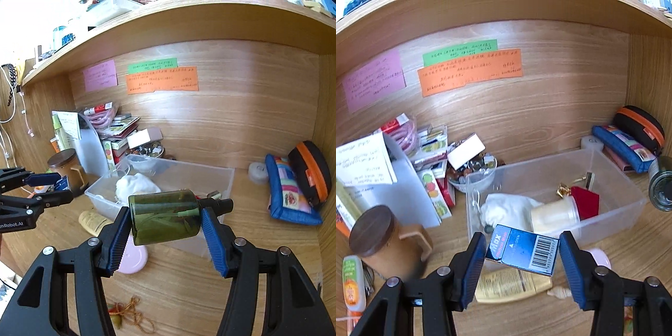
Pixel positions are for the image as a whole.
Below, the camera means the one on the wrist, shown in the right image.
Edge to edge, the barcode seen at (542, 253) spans 14 millimetres.
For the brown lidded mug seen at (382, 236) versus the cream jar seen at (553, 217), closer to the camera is the brown lidded mug.
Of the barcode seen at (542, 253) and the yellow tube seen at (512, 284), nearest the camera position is the barcode.
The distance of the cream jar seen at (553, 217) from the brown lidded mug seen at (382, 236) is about 227 millimetres.
